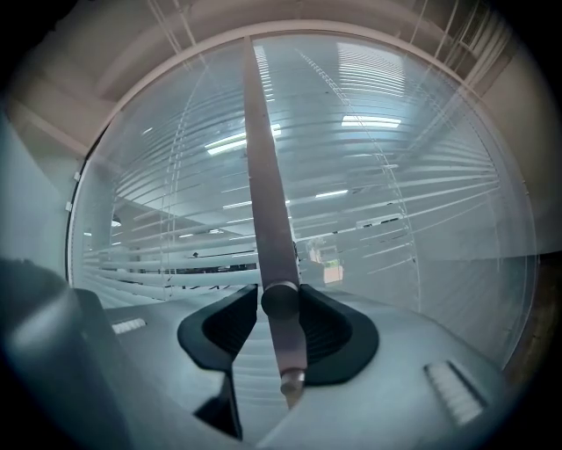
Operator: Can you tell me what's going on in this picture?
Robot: A fisheye view shows a gripper in front of a large pane with horizontal blinds. A long, flat, tapered strip stands upright between the gripper's two fingers. Bright strip lights show up among the slats.
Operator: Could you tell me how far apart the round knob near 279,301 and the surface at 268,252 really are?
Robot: Roughly 4.0 cm
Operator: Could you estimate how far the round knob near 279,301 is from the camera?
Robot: Roughly 9.4 cm
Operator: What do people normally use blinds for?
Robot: Controlling light and giving privacy.
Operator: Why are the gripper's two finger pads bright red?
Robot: They aren't red; the finger pads are black.
